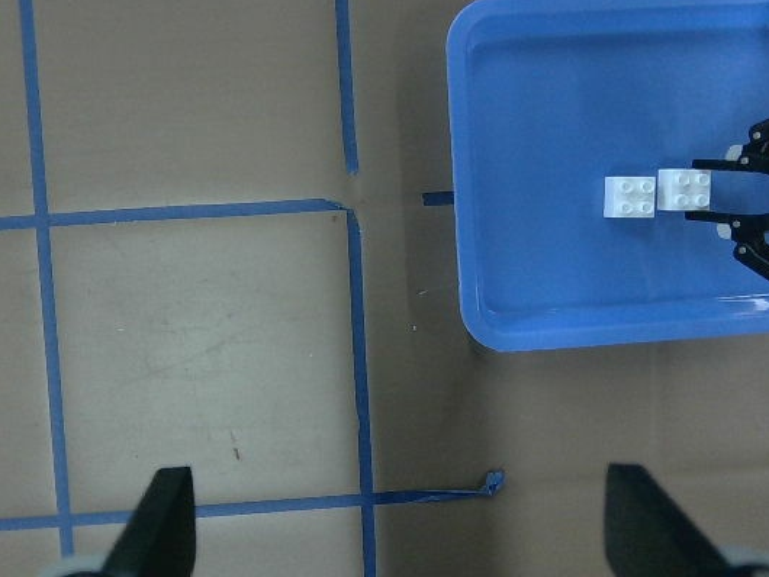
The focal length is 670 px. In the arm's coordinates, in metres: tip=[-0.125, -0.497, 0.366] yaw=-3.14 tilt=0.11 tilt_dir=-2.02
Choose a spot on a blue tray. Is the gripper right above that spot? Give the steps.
Blue tray: at (584, 87)
Going straight down, the gripper lands at: (347, 298)
Offset right in the image ≈ 0.190 m
Offset up in the image ≈ 0.164 m
Image right, in the arm's axes = (cos(yaw), sin(yaw)) = (cos(-3.14), sin(-3.14)) = (-1.000, -0.002)
Image up, in the arm's axes = (-sin(yaw), cos(yaw)) = (0.002, -1.000)
Move = offset right × image right + offset up × image up = 0.190 × (-1.000, -0.002) + 0.164 × (0.002, -1.000) = (-0.190, -0.164) m
Goal = tip + move = (-0.125, -0.497) + (-0.190, -0.164) = (-0.315, -0.661) m
Length of the move = √((-0.190)² + (-0.164)²) = 0.251 m
Lined up (within 0.02 m)? 0.251 ≥ 0.02, so no
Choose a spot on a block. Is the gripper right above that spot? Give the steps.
Block: at (628, 193)
Going straight down, the gripper lands at: (347, 298)
Offset right in the image ≈ 0.217 m
Offset up in the image ≈ 0.079 m
Image right, in the arm's axes = (cos(yaw), sin(yaw)) = (cos(-3.14), sin(-3.14)) = (-1.000, -0.002)
Image up, in the arm's axes = (-sin(yaw), cos(yaw)) = (0.002, -1.000)
Move = offset right × image right + offset up × image up = 0.217 × (-1.000, -0.002) + 0.079 × (0.002, -1.000) = (-0.217, -0.079) m
Goal = tip + move = (-0.125, -0.497) + (-0.217, -0.079) = (-0.342, -0.576) m
Length of the move = √((-0.217)² + (-0.079)²) = 0.231 m
Lined up (within 0.02 m)? 0.231 ≥ 0.02, so no
